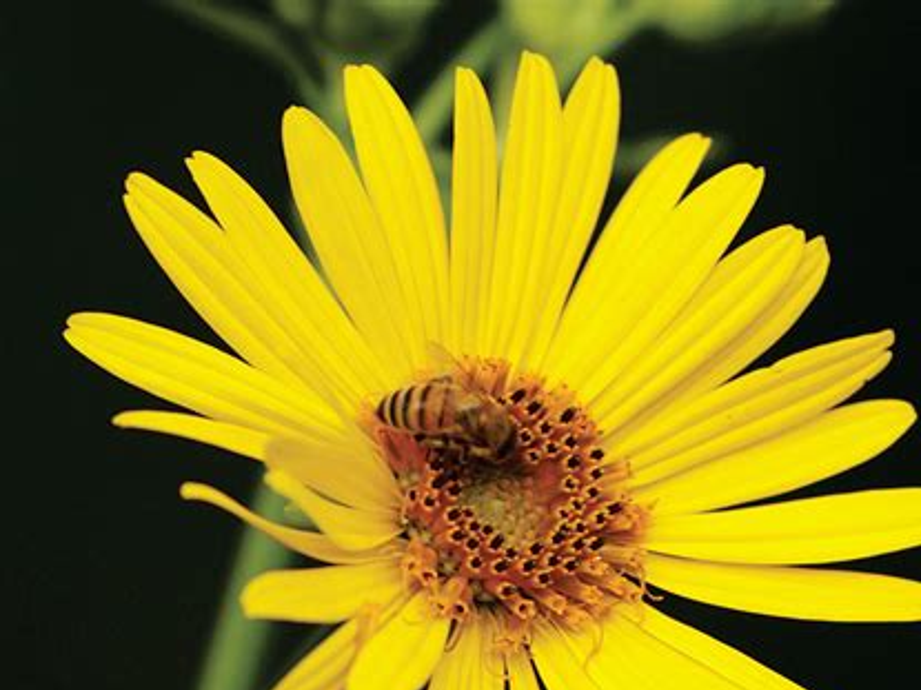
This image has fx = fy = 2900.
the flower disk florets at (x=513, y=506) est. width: 0.021 m
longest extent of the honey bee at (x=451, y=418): 0.011 m
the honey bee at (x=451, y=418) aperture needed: 0.005 m
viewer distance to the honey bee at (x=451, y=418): 0.241 m
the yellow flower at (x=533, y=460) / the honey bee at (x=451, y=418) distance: 0.017 m
